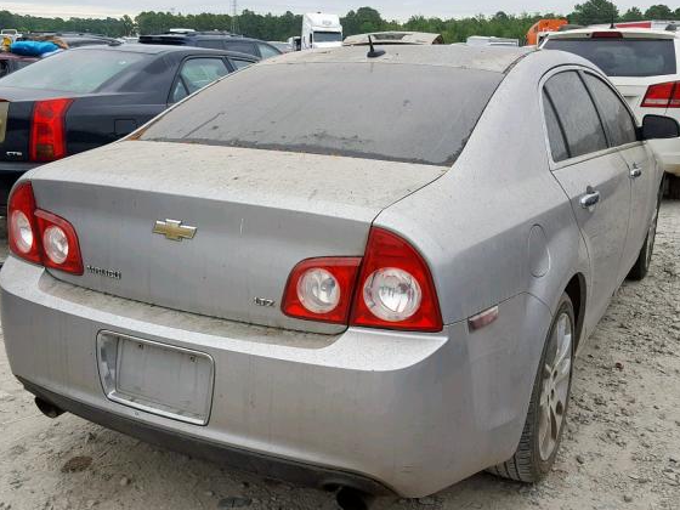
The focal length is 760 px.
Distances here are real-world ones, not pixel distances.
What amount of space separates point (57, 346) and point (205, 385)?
57cm

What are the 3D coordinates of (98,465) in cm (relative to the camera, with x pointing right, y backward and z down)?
(-91, -285, 80)

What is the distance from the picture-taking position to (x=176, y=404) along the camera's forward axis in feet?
7.11

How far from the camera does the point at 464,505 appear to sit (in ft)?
8.74

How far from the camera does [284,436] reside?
202 centimetres

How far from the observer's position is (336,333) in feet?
6.64

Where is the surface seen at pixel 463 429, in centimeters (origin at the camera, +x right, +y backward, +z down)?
(34, -208, 48)

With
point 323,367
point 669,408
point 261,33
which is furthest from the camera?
point 261,33

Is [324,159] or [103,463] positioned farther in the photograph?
[103,463]

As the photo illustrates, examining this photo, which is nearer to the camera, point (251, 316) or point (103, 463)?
point (251, 316)

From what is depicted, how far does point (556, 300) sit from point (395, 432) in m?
0.88

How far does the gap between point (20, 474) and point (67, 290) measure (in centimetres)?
85

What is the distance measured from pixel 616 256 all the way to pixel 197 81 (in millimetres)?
4096

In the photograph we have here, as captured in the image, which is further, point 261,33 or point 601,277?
point 261,33

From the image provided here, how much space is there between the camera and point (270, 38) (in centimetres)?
7701

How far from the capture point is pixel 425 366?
194 centimetres

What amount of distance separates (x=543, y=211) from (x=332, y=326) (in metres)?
0.91

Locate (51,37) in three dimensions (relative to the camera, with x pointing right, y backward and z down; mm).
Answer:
(-7167, -18727, -5416)

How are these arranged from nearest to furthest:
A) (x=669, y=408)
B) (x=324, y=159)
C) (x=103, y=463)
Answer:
(x=324, y=159), (x=103, y=463), (x=669, y=408)

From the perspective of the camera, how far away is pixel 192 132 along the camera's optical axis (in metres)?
2.89

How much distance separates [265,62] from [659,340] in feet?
8.65

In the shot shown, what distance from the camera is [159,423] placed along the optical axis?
219 centimetres

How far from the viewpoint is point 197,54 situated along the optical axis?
6546 mm
